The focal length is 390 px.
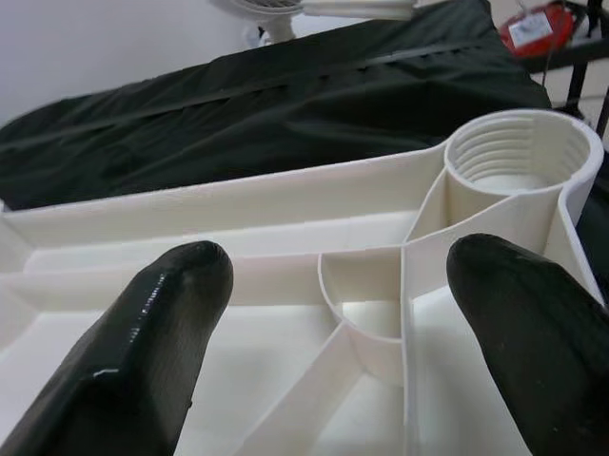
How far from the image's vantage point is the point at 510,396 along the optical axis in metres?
0.076

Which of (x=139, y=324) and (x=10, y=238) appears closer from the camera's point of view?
(x=139, y=324)

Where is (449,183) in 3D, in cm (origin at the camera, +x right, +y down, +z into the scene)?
(5.3, -1.6, 14.6)

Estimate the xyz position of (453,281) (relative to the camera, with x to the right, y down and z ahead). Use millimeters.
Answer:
(36, 14, 96)

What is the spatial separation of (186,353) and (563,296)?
7.1 centimetres

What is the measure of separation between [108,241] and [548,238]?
0.222 meters

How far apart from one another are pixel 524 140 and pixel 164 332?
14.9 centimetres

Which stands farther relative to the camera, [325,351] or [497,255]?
[325,351]

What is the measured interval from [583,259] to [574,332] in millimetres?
55

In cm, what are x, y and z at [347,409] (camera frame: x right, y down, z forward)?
(1.2, 5.8, 12.1)

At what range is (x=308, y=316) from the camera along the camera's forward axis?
14.6 centimetres

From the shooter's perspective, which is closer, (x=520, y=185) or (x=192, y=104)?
(x=520, y=185)

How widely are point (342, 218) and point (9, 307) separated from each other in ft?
0.582

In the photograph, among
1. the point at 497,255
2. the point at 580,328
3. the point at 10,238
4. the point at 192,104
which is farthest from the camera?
the point at 192,104

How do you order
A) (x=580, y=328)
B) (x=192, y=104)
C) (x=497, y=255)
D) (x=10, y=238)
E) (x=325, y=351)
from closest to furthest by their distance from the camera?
(x=580, y=328) < (x=497, y=255) < (x=325, y=351) < (x=10, y=238) < (x=192, y=104)

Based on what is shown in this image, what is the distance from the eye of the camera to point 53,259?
231 millimetres

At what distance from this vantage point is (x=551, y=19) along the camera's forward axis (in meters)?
0.835

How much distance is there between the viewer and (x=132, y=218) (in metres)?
0.213

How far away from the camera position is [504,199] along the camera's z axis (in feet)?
0.392

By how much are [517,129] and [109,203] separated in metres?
0.201

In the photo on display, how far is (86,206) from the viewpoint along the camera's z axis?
216 mm

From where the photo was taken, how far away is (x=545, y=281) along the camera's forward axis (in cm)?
6.8

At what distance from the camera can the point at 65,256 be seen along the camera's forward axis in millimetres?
232
